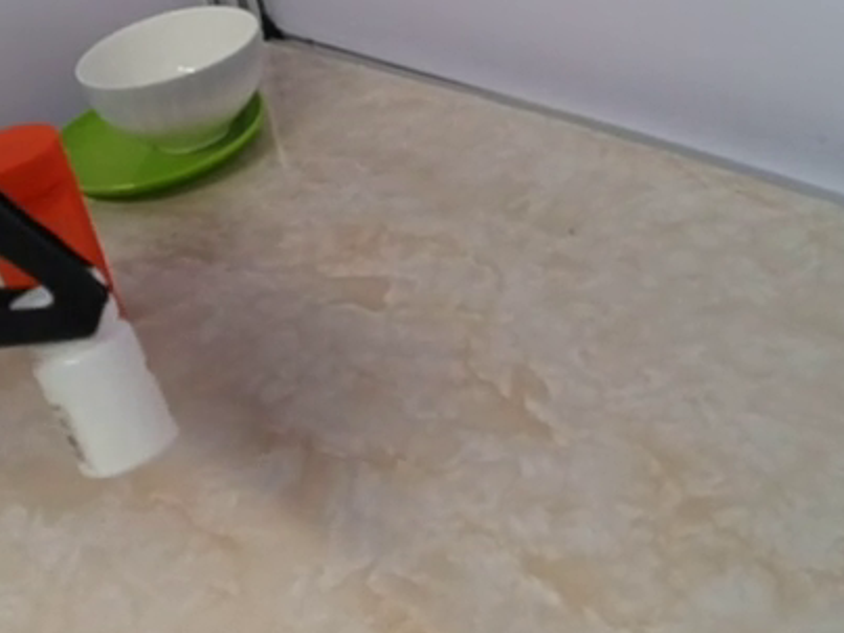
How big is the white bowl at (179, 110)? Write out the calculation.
Physical size ~ 10.8 cm
Opposite edges: (98, 113), (260, 48)
Apparent size = sqrt((260 - 98)**2 + (113 - 48)**2) = 175 px
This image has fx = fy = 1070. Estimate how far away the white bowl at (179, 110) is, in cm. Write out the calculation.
Depth = focal length * physical size / apparent size = 1070 * 10.8 / 175 = 66.0 cm
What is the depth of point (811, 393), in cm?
41.4
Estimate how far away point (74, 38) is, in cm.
80.3
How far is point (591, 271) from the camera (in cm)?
50.6
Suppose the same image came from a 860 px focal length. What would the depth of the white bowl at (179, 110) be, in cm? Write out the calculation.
Depth = focal length * physical size / apparent size = 860 * 10.8 / 175 = 53.1 cm
